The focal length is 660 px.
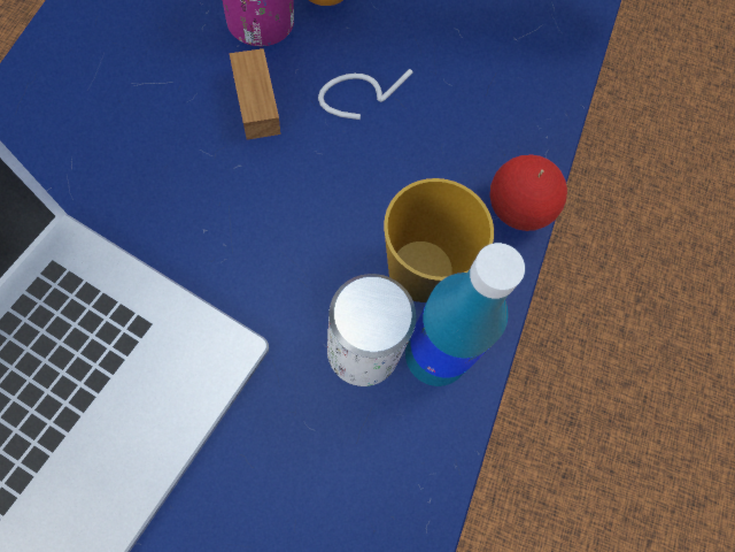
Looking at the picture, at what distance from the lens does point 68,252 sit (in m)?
0.612

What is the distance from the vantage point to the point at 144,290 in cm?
60.5

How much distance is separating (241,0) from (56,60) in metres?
0.208

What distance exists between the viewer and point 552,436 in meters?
1.481

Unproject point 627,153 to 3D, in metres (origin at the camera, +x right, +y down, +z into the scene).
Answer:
(0.694, -0.326, 1.749)

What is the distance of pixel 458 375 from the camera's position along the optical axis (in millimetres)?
570

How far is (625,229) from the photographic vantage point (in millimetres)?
1671

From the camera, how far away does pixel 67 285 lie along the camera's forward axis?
601 mm

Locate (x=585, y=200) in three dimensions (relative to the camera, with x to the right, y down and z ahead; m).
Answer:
(0.561, -0.193, 1.691)

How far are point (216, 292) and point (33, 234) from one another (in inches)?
6.58

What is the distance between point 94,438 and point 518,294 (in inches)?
15.74

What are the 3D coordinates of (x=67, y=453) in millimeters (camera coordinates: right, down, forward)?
(-247, 146, 554)

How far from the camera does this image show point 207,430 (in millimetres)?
567

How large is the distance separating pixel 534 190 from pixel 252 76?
11.87 inches

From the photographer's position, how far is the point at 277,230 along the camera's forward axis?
0.646 meters

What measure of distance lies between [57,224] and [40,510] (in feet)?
0.818

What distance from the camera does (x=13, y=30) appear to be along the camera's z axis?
1.746 metres

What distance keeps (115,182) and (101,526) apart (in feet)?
1.031
